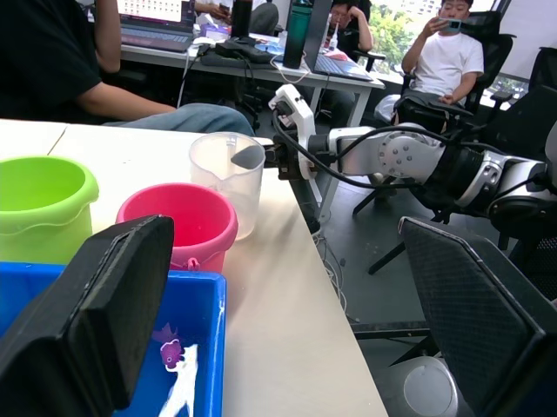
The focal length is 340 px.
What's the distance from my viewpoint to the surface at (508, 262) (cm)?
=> 7 cm.
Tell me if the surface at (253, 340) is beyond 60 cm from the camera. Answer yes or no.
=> No.
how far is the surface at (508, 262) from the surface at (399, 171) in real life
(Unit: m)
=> 0.33 m.
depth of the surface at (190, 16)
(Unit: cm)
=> 107 cm.
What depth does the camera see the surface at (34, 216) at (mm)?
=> 274 mm.
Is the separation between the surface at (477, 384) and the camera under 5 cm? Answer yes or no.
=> No.
